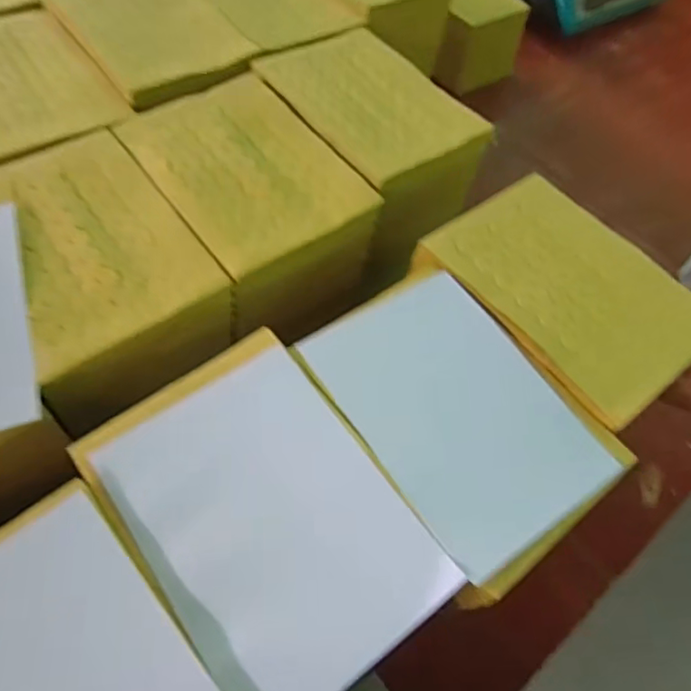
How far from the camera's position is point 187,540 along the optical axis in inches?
10.10

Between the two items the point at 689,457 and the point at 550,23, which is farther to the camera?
the point at 550,23

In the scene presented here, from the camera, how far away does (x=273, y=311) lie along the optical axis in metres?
0.408

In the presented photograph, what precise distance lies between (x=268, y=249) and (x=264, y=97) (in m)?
0.146

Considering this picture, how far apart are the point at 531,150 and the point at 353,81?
409 mm

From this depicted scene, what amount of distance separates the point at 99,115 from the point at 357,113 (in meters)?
0.190

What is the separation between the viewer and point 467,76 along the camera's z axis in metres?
0.814

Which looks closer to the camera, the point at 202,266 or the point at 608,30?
the point at 202,266

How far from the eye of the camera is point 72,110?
41.4 centimetres

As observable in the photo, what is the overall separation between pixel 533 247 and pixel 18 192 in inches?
13.16

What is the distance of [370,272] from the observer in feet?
1.483

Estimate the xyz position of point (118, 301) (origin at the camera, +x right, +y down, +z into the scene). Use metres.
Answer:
(-0.133, -0.026, 0.333)

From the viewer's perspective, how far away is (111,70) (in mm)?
437

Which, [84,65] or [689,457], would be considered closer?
[84,65]

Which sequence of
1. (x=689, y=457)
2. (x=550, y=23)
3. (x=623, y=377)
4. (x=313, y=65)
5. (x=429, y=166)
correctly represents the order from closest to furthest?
(x=623, y=377), (x=429, y=166), (x=313, y=65), (x=689, y=457), (x=550, y=23)

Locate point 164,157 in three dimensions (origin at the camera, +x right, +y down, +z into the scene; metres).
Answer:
(-0.123, -0.128, 0.388)

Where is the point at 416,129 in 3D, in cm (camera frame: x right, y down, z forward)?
(5.4, -16.3, 43.0)

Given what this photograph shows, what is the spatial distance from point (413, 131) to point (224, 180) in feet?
0.488

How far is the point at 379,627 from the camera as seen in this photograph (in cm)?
24.6

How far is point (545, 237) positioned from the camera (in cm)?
38.0

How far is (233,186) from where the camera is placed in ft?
1.255

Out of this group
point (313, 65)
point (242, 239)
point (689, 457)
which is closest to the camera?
point (242, 239)

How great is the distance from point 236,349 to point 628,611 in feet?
3.755
